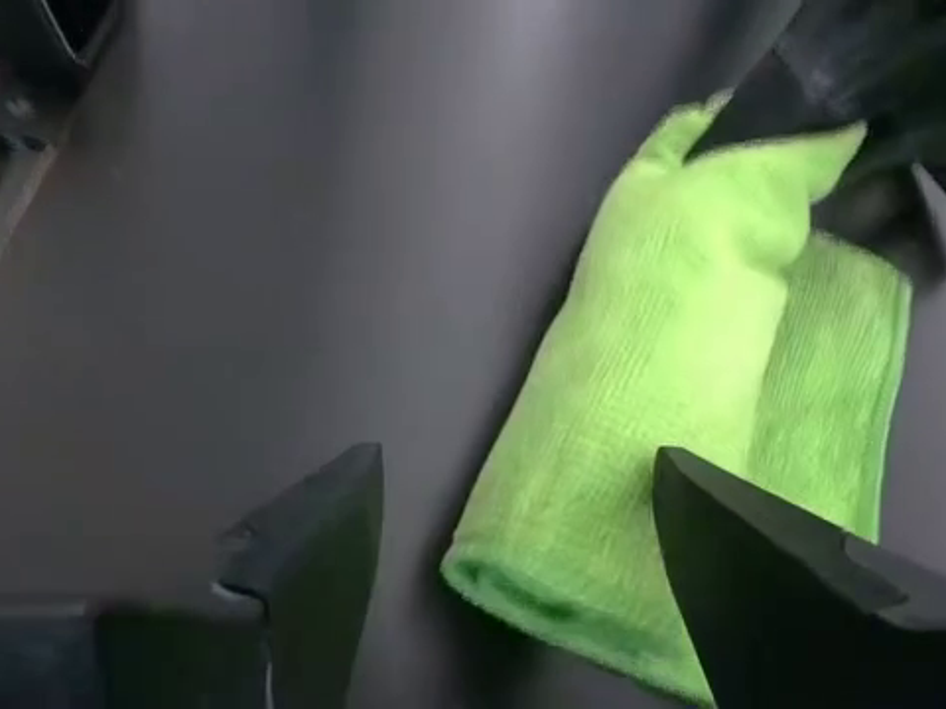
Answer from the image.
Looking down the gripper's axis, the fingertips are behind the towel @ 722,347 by 3 centimeters.
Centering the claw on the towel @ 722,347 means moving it 5 centimeters right and 1 centimeter up.
